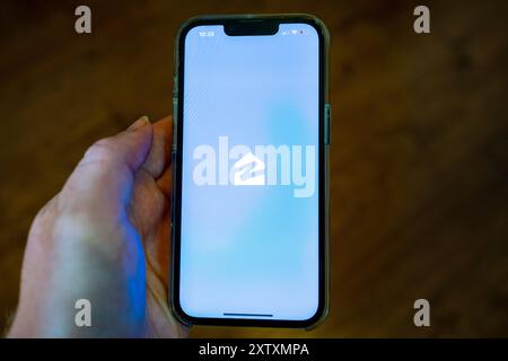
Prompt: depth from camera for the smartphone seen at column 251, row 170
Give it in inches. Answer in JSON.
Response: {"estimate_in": 16.6}

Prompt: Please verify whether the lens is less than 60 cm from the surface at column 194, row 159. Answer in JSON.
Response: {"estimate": true}

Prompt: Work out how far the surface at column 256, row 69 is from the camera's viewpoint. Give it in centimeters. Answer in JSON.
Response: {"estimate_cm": 42.3}

